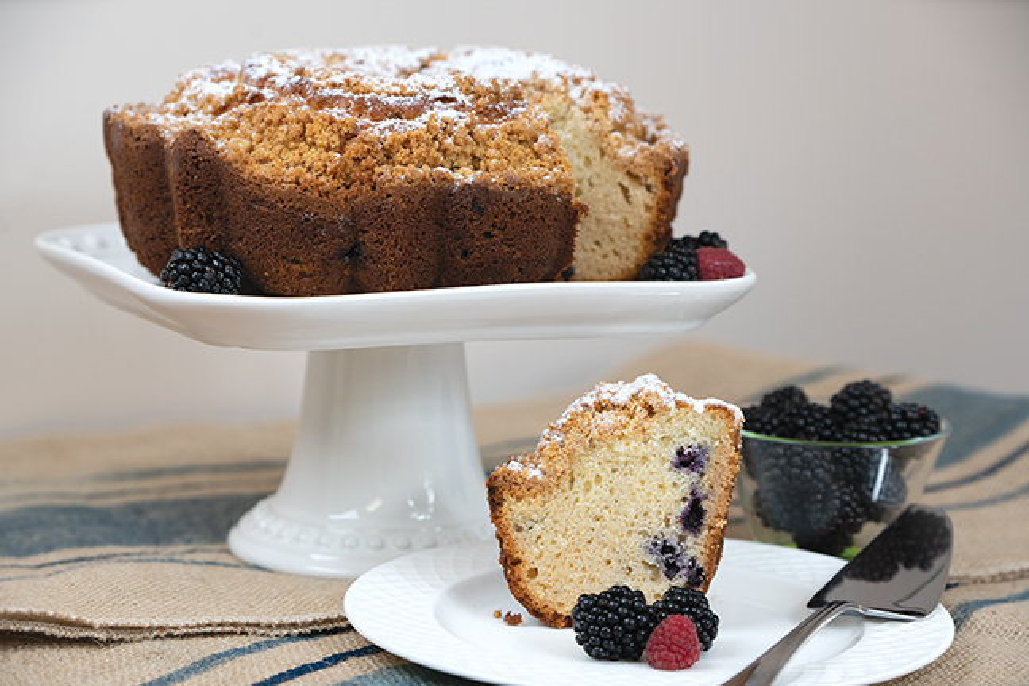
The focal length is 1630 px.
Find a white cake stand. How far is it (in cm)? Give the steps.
Location: (380, 389)
Endpoints: (43, 256), (748, 288)
Span in pixels = √((748 - 43)² + (288 - 256)²) = 706 px
Actual span ≈ 30.9 cm
Distance = focal length · actual span / span in pixels = 1630 · 30.9 / 706 = 71.3 cm
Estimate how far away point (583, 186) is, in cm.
68.5
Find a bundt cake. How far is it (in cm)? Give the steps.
Location: (394, 170)
Endpoints: (113, 165), (680, 175)
Span in pixels = √((680 - 113)² + (175 - 165)²) = 567 px
Actual span ≈ 22.3 cm
Distance = focal length · actual span / span in pixels = 1630 · 22.3 / 567 = 64.1 cm
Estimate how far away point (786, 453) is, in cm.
71.1
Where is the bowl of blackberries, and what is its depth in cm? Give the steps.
Location: (834, 466)
Endpoints: (740, 494), (948, 427)
Span in pixels = √((948 - 740)² + (494 - 427)²) = 219 px
Actual span ≈ 9.6 cm
Distance = focal length · actual span / span in pixels = 1630 · 9.6 / 219 = 71.5 cm
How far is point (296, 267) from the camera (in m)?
0.633
